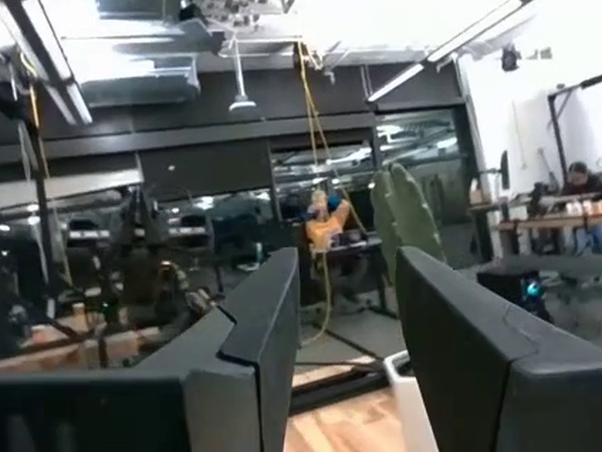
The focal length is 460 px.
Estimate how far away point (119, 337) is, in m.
1.593
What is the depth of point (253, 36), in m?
4.017
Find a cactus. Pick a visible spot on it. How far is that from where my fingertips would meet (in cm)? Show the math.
Where the fingertips would meet: at (358, 271), depth ≈ 10.9 cm
Cactus: at (403, 216), depth ≈ 48.8 cm
Ahead = object depth − fingertip depth = 48.8 − 10.9 = 37.9 cm
Right of the fingertips ≈ 8.4 cm
Down from the fingertips ≈ 0.7 cm
Total distance = √(ahead² + right² + down²) = √(37.9² + 8.4² + 0.7²) = 38.8 cm
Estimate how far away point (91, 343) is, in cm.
153.6
